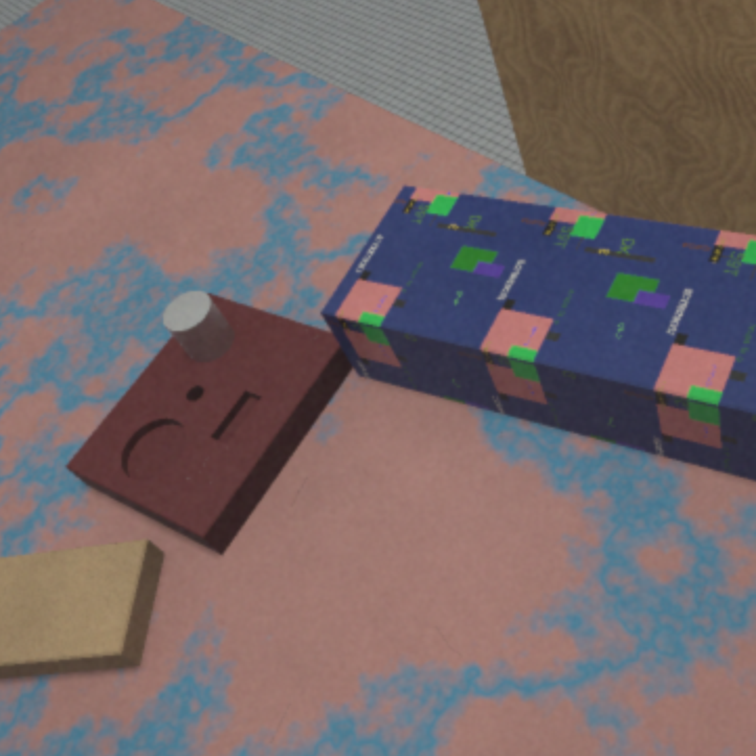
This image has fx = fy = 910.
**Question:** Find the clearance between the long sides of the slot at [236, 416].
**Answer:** 9mm

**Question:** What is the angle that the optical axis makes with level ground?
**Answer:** 48 degrees

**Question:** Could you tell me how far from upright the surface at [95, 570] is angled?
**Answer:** 90 degrees

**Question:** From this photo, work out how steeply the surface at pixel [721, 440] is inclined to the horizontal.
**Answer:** 90 degrees

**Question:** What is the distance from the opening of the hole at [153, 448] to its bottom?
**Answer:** 5mm

